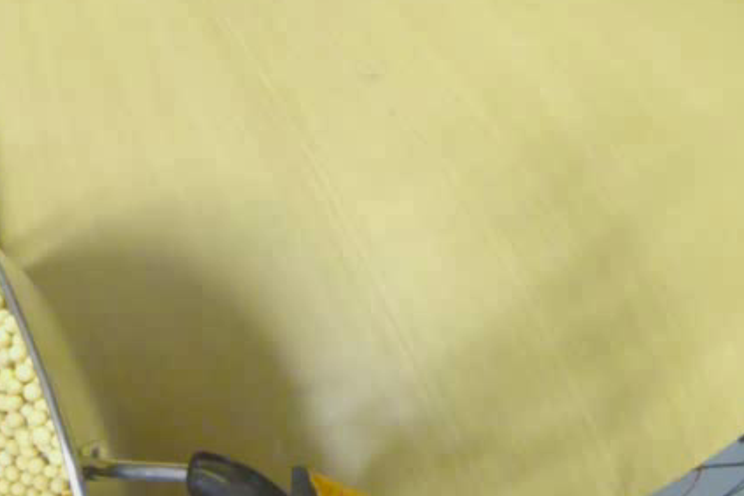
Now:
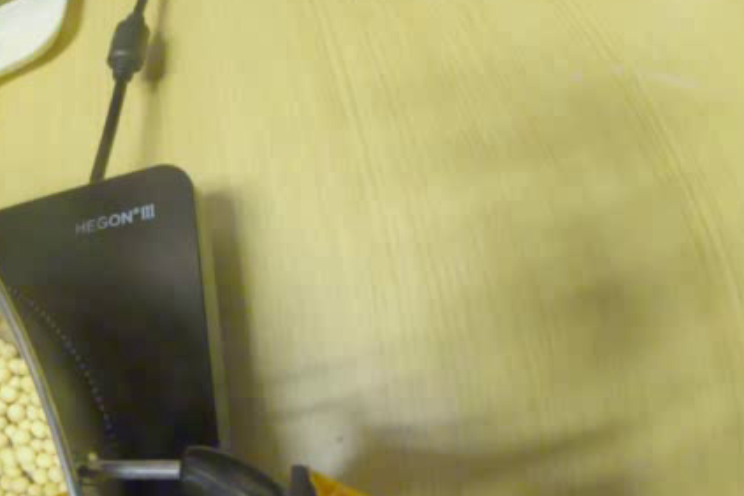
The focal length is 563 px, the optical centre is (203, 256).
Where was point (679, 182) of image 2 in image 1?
[205, 11]
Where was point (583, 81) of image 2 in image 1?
out of view
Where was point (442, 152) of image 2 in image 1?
[69, 43]
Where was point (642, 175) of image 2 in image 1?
[179, 16]
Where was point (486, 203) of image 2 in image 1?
[88, 58]
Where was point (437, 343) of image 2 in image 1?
[62, 125]
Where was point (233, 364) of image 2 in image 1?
out of view
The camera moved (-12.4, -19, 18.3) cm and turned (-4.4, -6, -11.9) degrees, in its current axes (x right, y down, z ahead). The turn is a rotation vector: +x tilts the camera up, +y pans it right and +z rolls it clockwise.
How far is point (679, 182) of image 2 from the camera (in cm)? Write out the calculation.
Same point in image 1: (205, 11)
Lens distortion: too large to triangulate
Depth ≈ 18.2 cm
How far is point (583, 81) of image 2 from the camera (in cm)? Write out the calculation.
Same point in image 1: out of view, so can't triangulate
Depth ≈ 21.2 cm
